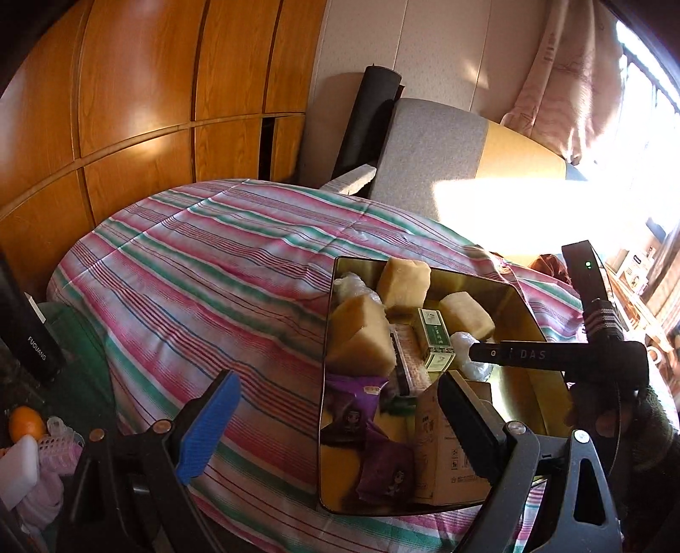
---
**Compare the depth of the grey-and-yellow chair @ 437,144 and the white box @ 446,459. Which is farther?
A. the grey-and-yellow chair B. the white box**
A

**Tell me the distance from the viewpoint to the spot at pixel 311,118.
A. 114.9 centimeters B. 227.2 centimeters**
A

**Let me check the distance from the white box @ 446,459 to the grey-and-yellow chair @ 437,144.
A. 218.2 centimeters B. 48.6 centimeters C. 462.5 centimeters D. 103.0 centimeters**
D

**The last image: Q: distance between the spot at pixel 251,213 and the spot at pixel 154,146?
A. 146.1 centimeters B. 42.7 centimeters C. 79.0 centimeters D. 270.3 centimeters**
B

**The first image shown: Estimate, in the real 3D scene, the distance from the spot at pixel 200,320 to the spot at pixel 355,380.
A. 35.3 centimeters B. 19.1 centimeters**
B

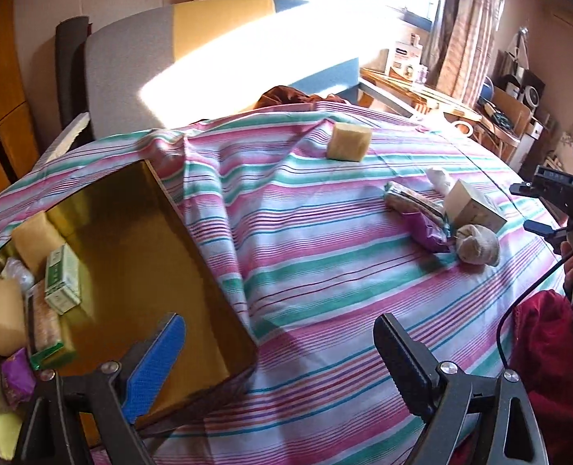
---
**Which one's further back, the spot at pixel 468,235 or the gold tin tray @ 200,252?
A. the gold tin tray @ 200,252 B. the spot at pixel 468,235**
B

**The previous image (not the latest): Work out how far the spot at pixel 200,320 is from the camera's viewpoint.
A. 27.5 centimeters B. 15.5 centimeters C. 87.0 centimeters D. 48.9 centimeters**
A

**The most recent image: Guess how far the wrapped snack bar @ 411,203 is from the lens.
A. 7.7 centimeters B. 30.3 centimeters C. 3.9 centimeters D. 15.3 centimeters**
B

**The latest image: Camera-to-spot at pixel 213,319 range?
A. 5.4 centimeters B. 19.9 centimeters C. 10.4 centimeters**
B

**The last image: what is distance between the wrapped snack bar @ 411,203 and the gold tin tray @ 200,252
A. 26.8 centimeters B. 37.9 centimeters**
A

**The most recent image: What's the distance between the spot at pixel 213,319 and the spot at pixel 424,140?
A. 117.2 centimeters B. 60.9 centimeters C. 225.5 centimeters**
B

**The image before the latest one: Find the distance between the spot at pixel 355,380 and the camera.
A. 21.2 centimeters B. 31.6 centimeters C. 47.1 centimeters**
A

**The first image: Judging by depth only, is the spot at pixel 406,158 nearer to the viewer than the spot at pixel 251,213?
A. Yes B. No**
B

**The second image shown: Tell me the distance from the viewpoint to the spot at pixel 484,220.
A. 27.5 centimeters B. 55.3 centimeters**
A

